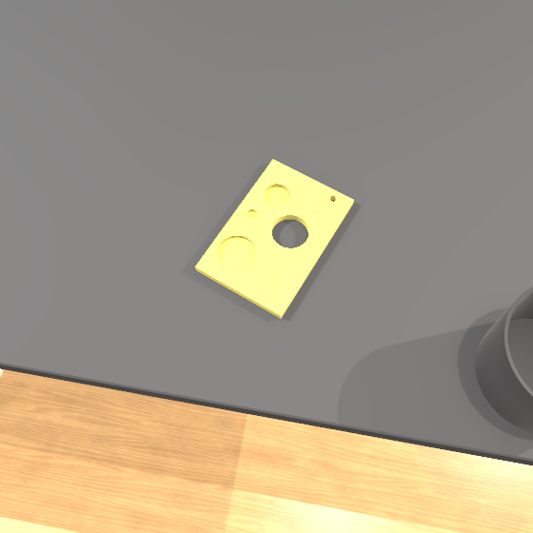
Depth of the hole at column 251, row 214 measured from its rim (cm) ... 0.5 cm
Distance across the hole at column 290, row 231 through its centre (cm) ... 4.3 cm
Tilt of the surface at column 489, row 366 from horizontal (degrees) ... 87°
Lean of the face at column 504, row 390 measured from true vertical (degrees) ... 3°
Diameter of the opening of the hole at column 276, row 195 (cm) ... 3.2 cm
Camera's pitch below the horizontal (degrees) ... 65°
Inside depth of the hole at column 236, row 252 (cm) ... 0.5 cm
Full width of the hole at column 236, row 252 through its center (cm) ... 4.4 cm
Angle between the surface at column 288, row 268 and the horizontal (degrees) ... 0°
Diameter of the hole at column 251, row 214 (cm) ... 1.3 cm
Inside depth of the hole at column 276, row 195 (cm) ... 0.7 cm
